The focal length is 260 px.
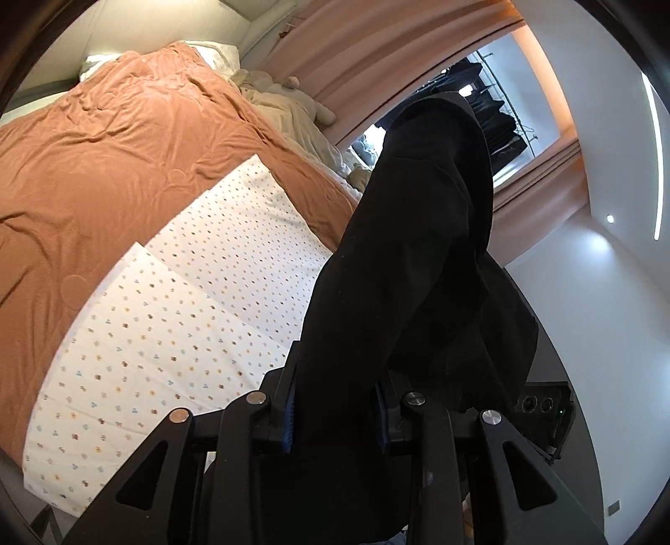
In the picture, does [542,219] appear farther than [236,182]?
Yes

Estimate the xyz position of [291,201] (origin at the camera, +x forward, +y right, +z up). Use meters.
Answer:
(0.796, -0.134, 0.263)

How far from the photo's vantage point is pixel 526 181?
1402 millimetres

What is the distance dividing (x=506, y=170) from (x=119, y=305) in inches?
99.27

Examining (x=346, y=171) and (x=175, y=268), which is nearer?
(x=175, y=268)

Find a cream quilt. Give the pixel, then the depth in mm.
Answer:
(289, 112), 865 mm

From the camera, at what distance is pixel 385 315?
0.091 metres

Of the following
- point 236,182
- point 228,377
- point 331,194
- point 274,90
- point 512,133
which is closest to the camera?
point 228,377

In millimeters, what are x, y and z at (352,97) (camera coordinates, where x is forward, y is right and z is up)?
(1248, 116, 1107)

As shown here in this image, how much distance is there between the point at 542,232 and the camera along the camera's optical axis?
1732 mm

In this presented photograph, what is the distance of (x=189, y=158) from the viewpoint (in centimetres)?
51.1

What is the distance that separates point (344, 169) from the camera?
127.2 cm

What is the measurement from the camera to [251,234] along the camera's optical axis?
24.38 inches

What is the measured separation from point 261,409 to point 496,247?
2288 mm

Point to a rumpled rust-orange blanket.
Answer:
(125,159)

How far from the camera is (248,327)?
45.9cm

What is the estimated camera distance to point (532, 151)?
1.634m

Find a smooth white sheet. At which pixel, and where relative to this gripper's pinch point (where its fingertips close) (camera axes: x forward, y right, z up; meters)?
(176, 318), offset (0.211, -0.242, -0.019)

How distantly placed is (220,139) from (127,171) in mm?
299

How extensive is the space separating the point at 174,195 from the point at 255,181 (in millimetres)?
275
